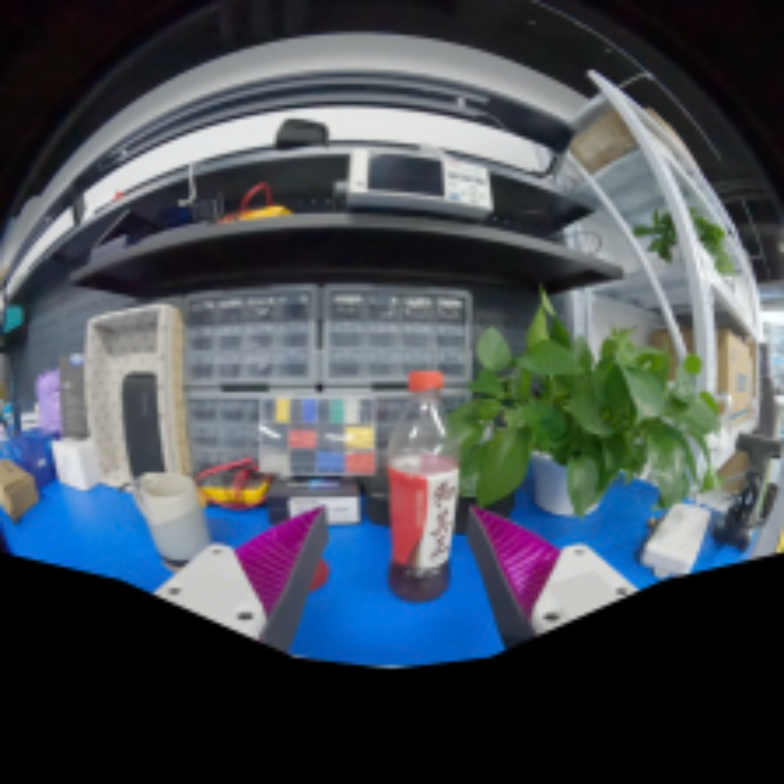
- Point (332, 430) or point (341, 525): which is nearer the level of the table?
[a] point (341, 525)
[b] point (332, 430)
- a
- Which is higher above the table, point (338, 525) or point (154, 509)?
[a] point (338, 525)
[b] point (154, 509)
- b
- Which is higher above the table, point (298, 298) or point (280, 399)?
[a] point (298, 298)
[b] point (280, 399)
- a
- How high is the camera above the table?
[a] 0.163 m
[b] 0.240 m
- b
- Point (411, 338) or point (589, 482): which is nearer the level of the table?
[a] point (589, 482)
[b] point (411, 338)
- a
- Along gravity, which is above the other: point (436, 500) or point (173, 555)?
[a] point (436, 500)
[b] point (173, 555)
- a
